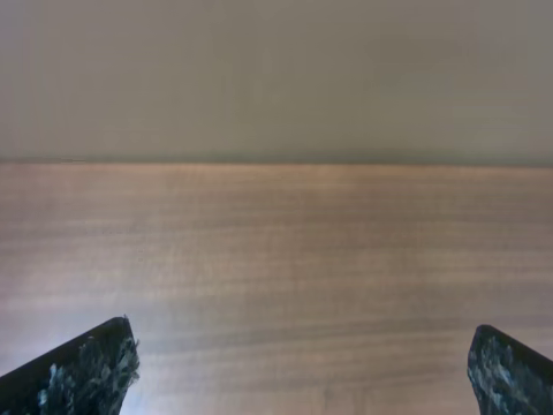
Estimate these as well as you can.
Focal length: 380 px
**What's the distance between the surface at <12, 306> and the surface at <227, 270>? Tell me briefly.**
About 0.217 m.

**What's the distance between the surface at <275, 349> and the surface at <332, 309>? Tell me briefly.**
About 0.071 m.

**What's the distance between the surface at <172, 202> and the surface at <137, 318>? Tell me briefly.**
About 0.149 m.

**Find the distance between the surface at <137, 318> and the camera. Tell me briefly.**
0.387 m.

**Depth of the surface at <97, 239> from the viewer? Tell me briefly.**
Estimated at 0.445 m.

**What's the range from the camera to the surface at <227, 270>? Answer in a sentence.**
Its depth is about 0.418 m.

**How far away does the surface at <12, 306> sit from the point where this was shot? Tell me briefly.**
Maybe 0.399 m.

